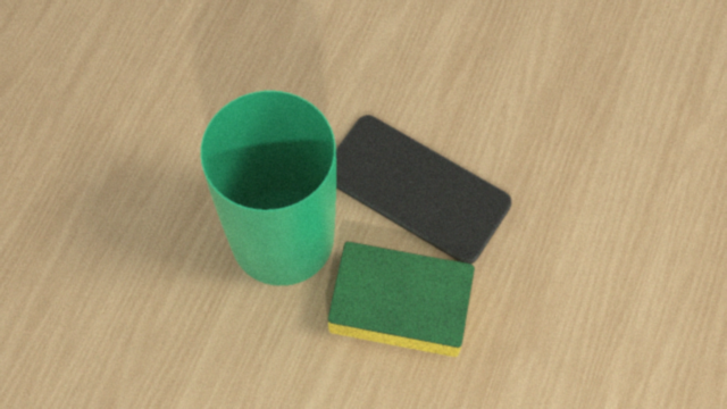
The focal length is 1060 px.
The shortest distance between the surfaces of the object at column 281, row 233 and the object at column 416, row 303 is 1.1 cm.
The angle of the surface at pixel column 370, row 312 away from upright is 90 deg.
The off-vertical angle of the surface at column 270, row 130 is 1 deg.
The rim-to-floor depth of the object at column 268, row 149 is 16.2 cm.
